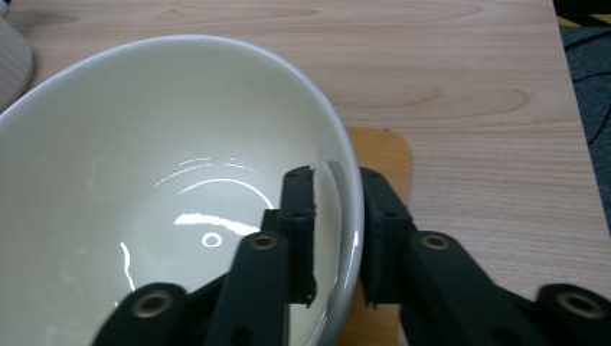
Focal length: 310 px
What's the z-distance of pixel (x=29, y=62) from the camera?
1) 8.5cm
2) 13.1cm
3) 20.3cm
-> 3
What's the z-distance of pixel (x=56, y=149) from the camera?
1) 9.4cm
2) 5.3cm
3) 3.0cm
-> 1
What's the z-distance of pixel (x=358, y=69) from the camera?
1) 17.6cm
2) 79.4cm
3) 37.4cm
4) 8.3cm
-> 1
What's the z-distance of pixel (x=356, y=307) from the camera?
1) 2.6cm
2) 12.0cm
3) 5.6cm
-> 2
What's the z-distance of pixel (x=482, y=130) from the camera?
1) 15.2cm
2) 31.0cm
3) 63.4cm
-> 1
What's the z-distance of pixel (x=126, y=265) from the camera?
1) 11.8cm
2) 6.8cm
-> 1
